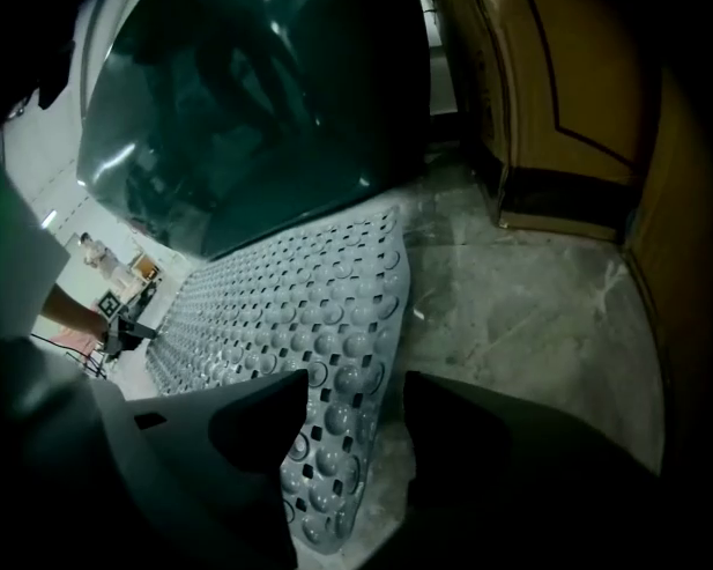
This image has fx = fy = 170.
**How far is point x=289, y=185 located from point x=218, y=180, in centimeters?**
Just about 15 cm.

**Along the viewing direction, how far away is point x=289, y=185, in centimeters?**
Around 27 cm.

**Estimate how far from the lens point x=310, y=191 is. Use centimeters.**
Roughly 29 cm from the viewpoint.

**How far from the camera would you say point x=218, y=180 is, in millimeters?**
It's roughly 252 mm from the lens.

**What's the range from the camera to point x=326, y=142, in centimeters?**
Its depth is about 21 cm.

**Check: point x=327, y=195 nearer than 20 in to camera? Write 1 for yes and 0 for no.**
1

